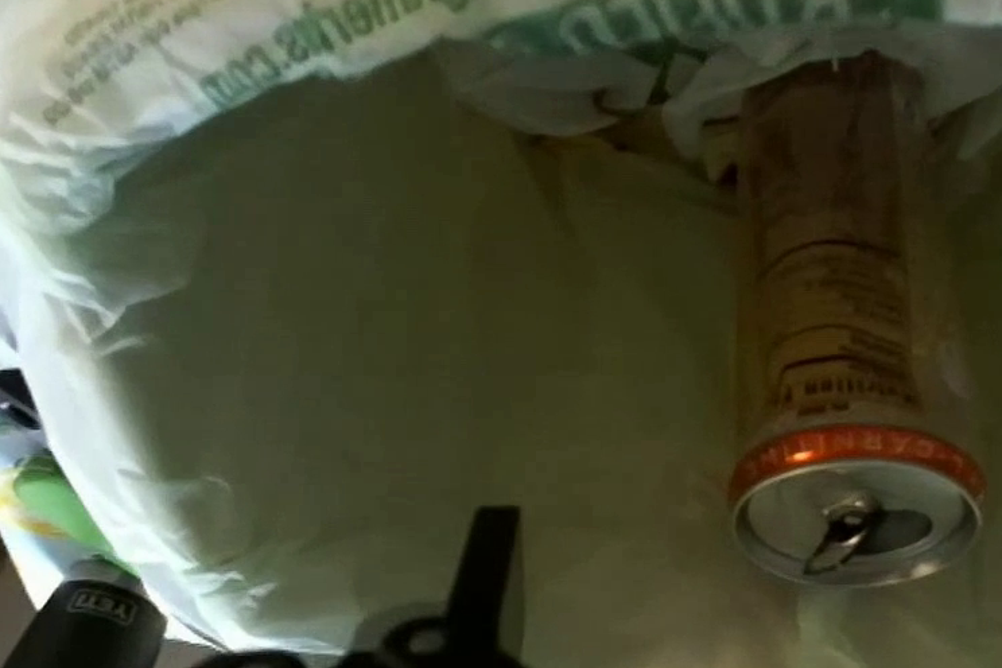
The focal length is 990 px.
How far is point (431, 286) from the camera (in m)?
0.266
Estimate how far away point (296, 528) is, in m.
0.210
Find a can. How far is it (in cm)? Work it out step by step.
Position in the image: (854, 490)
Opposite edges: (740, 341), (954, 306)
Size in the image = sqrt((954 - 740)^2 + (341 - 306)^2) = 217 px
Physical size ≈ 4.9 cm
Distance from the camera = focal length * physical size / size in the image = 990 * 4.9 / 217 = 22.4 cm
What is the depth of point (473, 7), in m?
0.122
